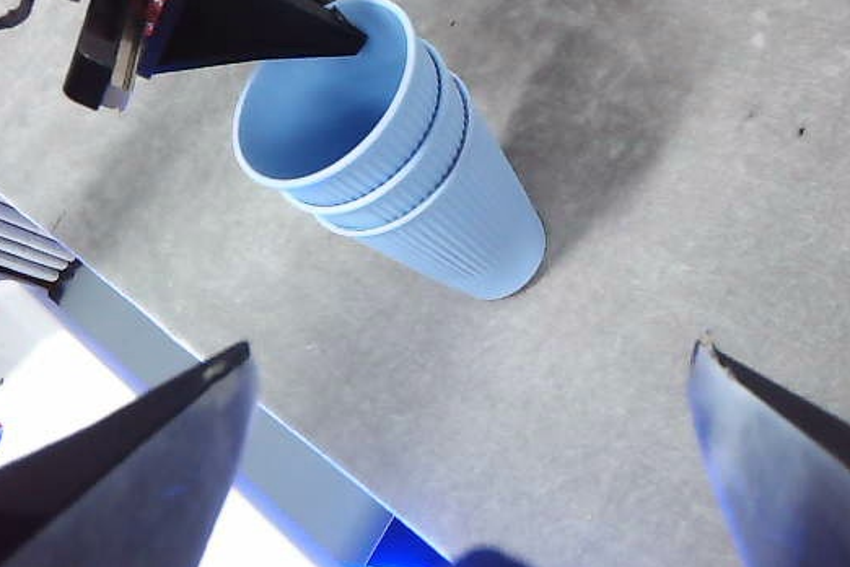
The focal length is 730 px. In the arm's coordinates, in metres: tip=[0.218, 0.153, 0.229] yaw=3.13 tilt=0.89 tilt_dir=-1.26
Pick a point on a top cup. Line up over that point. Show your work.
Top cup: at (324, 127)
Where the gripper would land: (654, 491)
Error right in the image ≈ -0.099 m
Error up in the image ≈ 0.129 m
Image right, in the arm's axes = (cos(yaw), sin(yaw)) = (cos(3.13), sin(3.13)) = (-1.000, 0.012)
Image up, in the arm's axes = (-sin(yaw), cos(yaw)) = (-0.012, -1.000)
Move = error right * image right + error up * image up = -0.099 * (-1.000, 0.012) + 0.129 * (-0.012, -1.000) = (0.097, -0.130) m
New position = tip + move = (0.218, 0.153) + (0.097, -0.130) = (0.315, 0.023) m
Distance to move = sqrt(0.097^2 + (-0.130)^2) = 0.162 m
Lined up already (within 0.02 m)? 0.162 >= 0.02, so no
